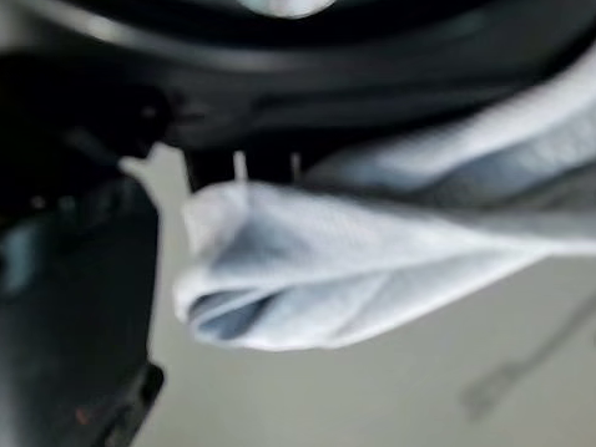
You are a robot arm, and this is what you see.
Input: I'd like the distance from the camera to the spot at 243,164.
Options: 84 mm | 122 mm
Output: 84 mm
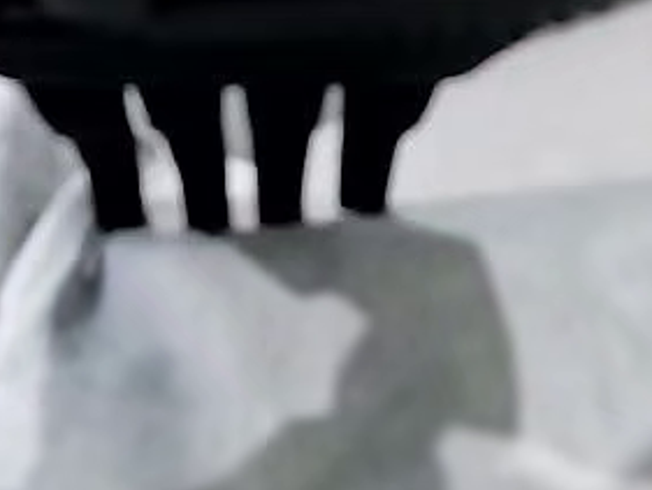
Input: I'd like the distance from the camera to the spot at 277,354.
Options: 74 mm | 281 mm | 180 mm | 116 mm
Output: 116 mm
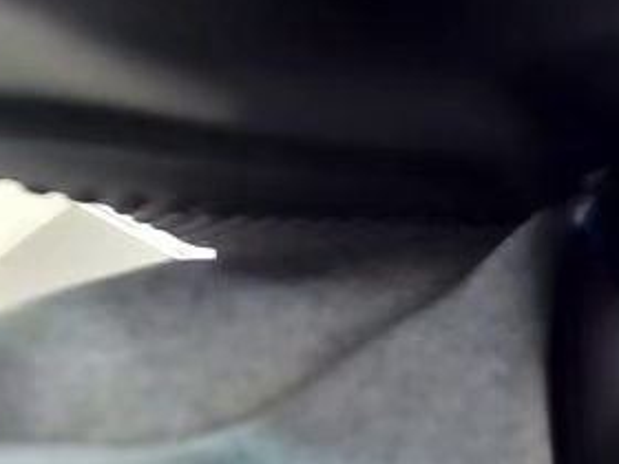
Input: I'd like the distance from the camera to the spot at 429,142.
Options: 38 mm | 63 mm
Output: 63 mm
